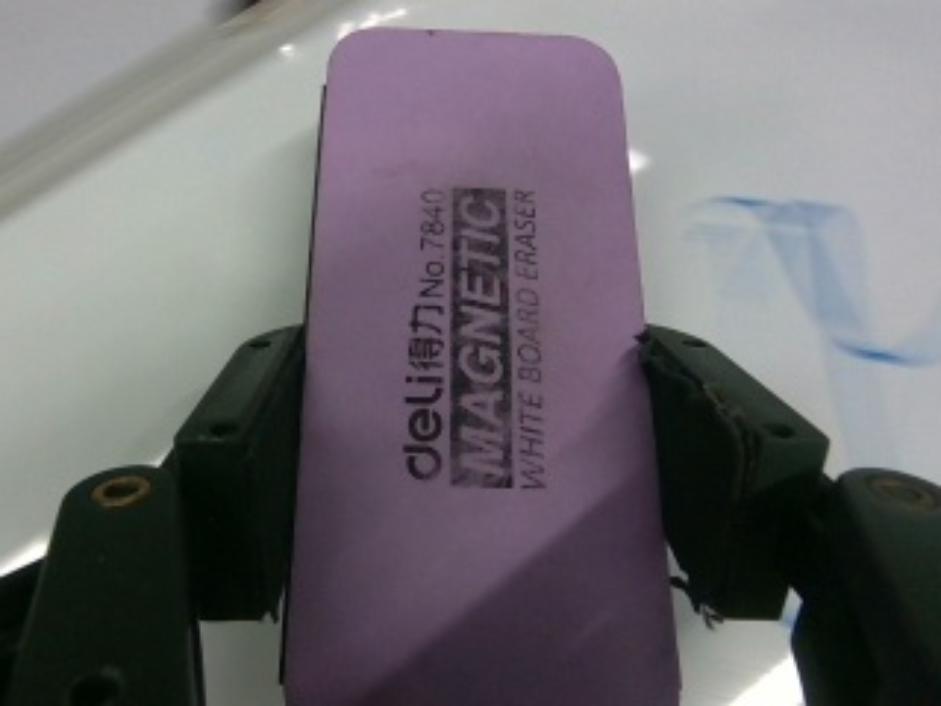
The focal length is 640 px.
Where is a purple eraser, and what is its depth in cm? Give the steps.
Position in the image: (480, 572)
Endpoints: (307, 367), (636, 367)
Apparent size = 636 − 307 = 329 px
Actual size ≈ 4.3 cm
Depth = focal length × actual size / apparent size = 640 × 4.3 / 329 = 8.4 cm
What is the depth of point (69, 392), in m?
0.128
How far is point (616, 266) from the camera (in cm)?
8.7
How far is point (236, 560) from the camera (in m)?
0.070
